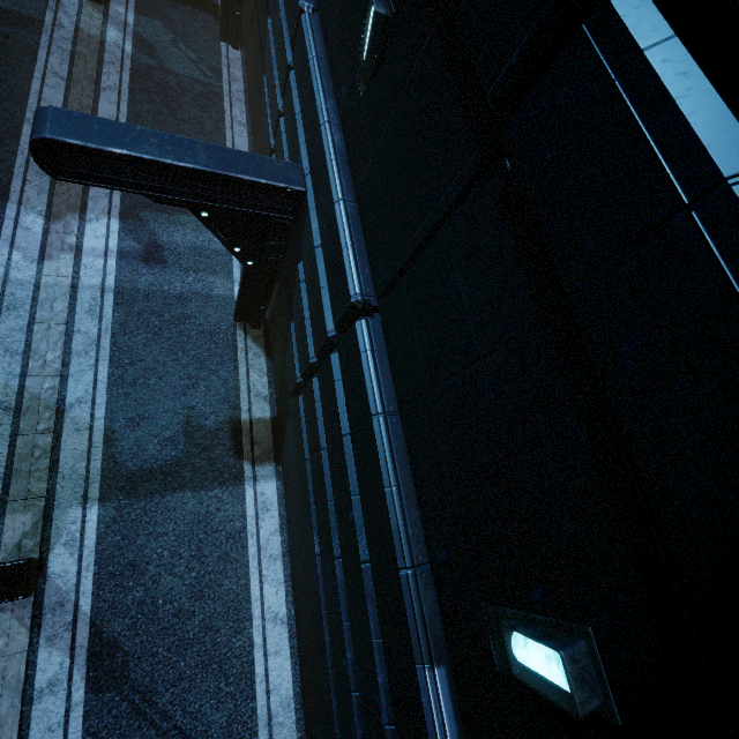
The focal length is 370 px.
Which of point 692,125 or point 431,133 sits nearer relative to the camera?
point 692,125

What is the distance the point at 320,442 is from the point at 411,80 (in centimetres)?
459

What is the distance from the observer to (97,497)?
7441mm

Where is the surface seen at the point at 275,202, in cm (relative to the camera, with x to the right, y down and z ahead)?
(-160, -283, 628)

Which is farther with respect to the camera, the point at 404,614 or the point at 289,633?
the point at 289,633

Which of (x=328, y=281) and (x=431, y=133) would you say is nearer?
(x=431, y=133)

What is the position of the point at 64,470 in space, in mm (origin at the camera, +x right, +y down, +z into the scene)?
(-6122, 2025, 7406)

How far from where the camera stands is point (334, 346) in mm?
5430

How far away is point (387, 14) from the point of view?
396 centimetres

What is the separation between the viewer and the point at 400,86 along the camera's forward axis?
12.6 feet

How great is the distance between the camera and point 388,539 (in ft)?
12.1

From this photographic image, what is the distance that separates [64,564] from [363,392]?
706 centimetres

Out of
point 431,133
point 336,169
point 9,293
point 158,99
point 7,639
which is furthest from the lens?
point 158,99

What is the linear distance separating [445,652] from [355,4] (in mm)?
7545

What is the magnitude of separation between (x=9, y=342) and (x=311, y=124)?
7.72 m

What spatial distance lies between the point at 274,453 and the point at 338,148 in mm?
6778

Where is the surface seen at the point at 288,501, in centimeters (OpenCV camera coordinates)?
(-186, 303, 846)

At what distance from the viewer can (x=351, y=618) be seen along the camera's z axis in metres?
4.56

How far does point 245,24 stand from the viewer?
1423 cm

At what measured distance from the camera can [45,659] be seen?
6344 mm

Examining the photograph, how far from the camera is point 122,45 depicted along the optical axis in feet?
39.7

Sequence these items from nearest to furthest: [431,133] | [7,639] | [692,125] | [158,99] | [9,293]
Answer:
[692,125] < [431,133] < [7,639] < [9,293] < [158,99]

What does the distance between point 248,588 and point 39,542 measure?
3964mm
